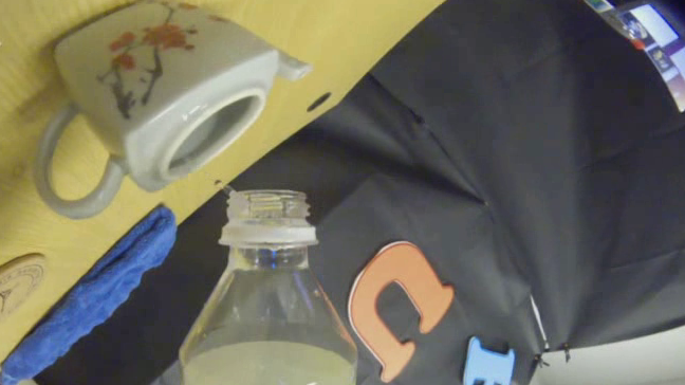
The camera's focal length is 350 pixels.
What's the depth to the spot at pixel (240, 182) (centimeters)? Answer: 68.0 centimeters
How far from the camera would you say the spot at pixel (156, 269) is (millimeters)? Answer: 527 millimeters
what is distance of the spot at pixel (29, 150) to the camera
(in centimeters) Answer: 13.2 centimeters
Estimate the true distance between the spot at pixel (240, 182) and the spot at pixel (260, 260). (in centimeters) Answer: 61.3 centimeters
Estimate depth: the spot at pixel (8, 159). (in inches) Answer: 4.7 inches
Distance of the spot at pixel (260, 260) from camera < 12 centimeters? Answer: yes
